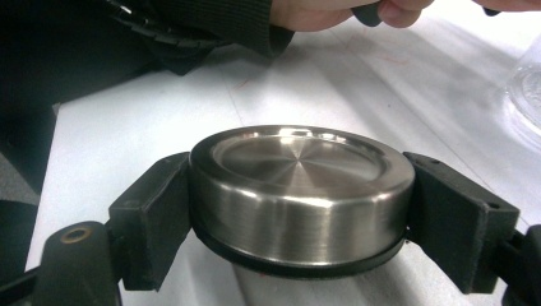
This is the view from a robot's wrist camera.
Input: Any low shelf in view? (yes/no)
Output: no
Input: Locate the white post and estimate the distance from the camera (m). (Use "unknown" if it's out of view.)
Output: unknown
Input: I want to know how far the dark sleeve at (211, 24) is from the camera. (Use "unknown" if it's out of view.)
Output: approx. 0.154 metres
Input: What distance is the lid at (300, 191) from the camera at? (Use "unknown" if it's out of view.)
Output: approx. 0.067 metres
